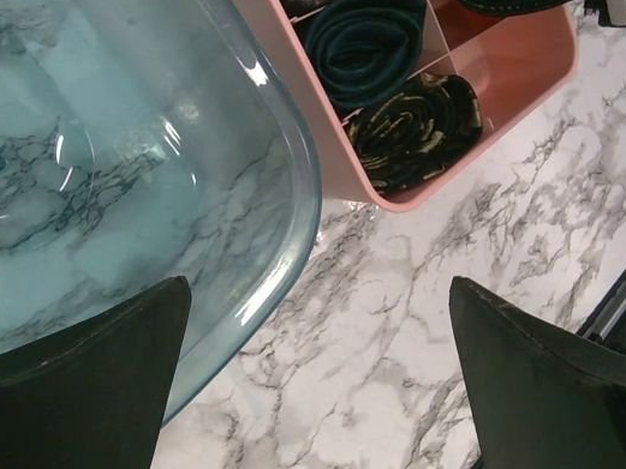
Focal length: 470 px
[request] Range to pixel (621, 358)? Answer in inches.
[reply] 3.1 inches
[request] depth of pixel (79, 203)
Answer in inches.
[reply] 10.5 inches
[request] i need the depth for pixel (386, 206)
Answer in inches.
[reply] 10.5 inches
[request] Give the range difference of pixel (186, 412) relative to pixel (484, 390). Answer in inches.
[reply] 7.5 inches
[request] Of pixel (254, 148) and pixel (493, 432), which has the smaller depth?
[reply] Pixel (493, 432)
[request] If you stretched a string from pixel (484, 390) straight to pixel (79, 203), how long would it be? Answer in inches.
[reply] 9.4 inches
